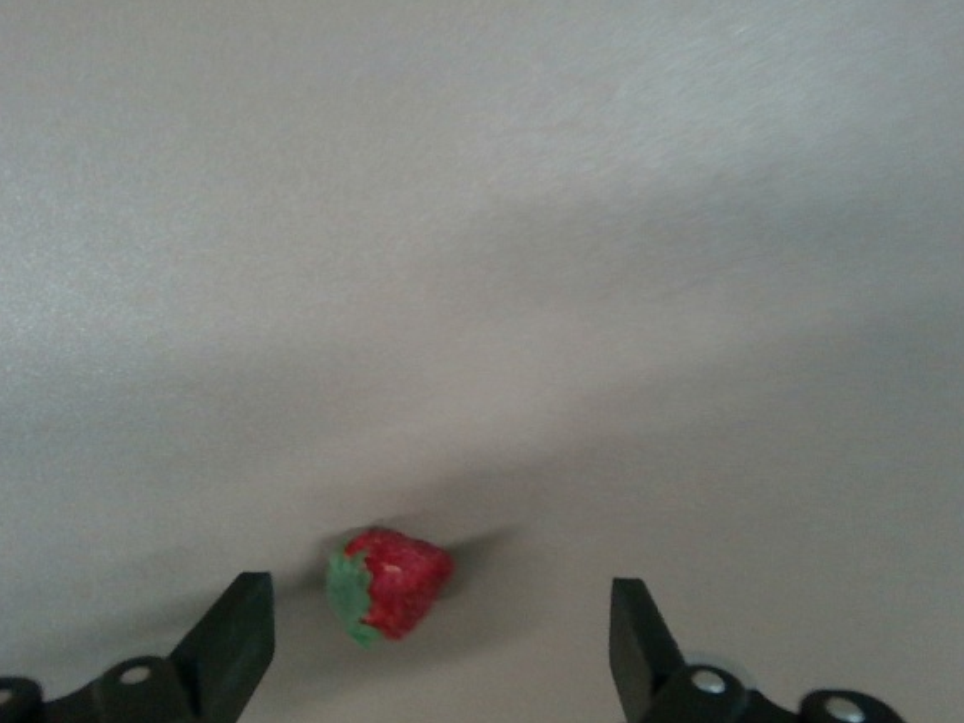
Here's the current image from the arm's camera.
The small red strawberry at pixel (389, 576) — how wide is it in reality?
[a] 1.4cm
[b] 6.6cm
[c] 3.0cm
c
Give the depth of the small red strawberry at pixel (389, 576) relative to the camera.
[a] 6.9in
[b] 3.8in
a
